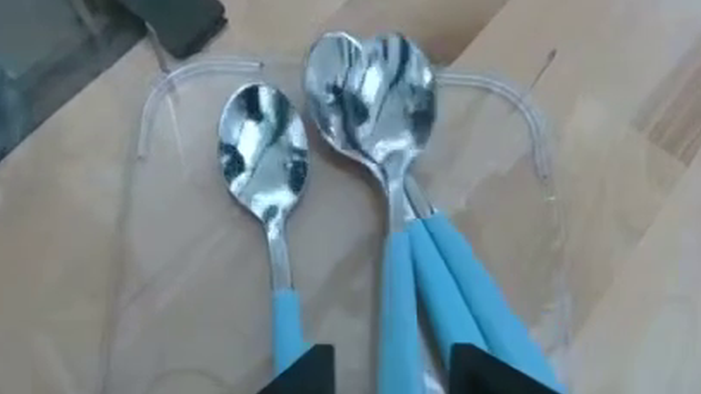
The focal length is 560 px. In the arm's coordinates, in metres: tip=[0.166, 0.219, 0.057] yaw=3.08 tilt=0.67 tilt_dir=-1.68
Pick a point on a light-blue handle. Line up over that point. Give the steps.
Light-blue handle: at (400, 386)
Where the gripper would land: (372, 386)
Offset right in the picture ≈ 0.007 m
Offset up in the picture ≈ 0.000 m
Picture right, in the arm's axes = (cos(yaw), sin(yaw)) = (cos(3.08), sin(3.08)) = (-0.998, 0.062)
Picture up, in the arm's axes = (-sin(yaw), cos(yaw)) = (-0.062, -0.998)
Move = offset right × picture right + offset up × picture up = 0.007 × (-0.998, 0.062) + 0.000 × (-0.062, -0.998) = (-0.007, 0.000) m
Goal = tip + move = (0.166, 0.219) + (-0.007, 0.000) = (0.159, 0.219) m
Distance to move = √((-0.007)² + 0.000²) = 0.007 m
Already lined up (within 0.02 m)? 0.007 < 0.02, so yes
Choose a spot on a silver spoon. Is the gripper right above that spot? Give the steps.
Silver spoon: at (262, 138)
Where the gripper would land: (372, 386)
Offset right in the picture ≈ -0.033 m
Offset up in the picture ≈ 0.081 m
Picture right, in the arm's axes = (cos(yaw), sin(yaw)) = (cos(3.08), sin(3.08)) = (-0.998, 0.062)
Picture up, in the arm's axes = (-sin(yaw), cos(yaw)) = (-0.062, -0.998)
Move = offset right × picture right + offset up × picture up = -0.033 × (-0.998, 0.062) + 0.081 × (-0.062, -0.998) = (0.028, -0.083) m
Goal = tip + move = (0.166, 0.219) + (0.028, -0.083) = (0.194, 0.136) m
Distance to move = √(0.028² + (-0.083)²) = 0.088 m
Lined up (within 0.02 m)? 0.088 ≥ 0.02, so no
